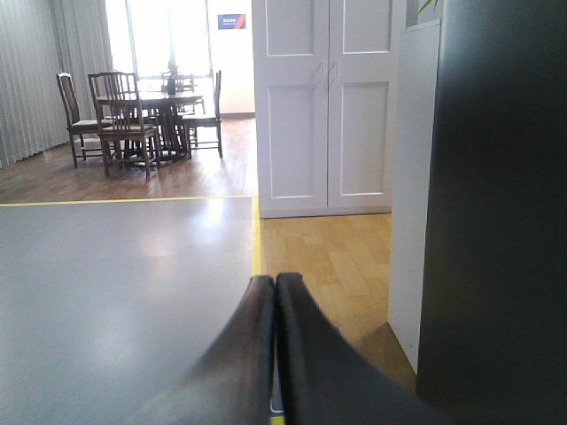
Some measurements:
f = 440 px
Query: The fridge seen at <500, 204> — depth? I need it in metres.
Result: Roughly 0.76 m.
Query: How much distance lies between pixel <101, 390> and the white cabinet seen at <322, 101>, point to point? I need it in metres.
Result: Best guess: 1.74 m.
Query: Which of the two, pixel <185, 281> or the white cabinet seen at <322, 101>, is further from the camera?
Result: That's the white cabinet seen at <322, 101>.
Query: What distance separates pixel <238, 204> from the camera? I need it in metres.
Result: It's 3.15 m away.
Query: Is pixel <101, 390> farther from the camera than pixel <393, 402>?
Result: yes
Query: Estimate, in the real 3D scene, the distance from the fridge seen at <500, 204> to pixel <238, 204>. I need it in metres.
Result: Close to 2.48 m.
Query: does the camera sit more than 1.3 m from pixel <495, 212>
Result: no
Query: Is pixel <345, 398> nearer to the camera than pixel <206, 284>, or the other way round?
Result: Pixel <345, 398> is closest.
